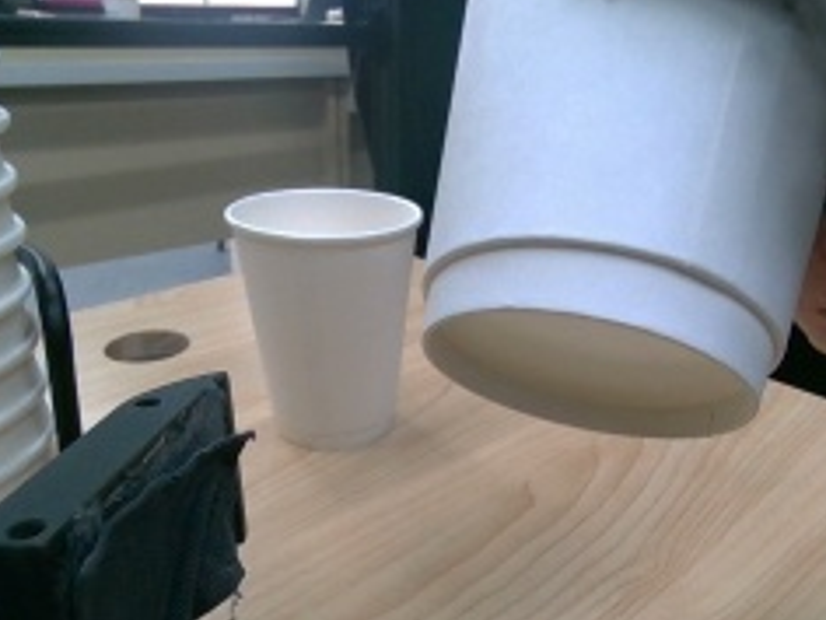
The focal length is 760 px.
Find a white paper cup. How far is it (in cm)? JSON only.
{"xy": [320, 239], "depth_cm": 31.1}
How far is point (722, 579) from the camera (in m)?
0.301
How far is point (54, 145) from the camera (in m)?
1.457
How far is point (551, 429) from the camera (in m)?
0.400
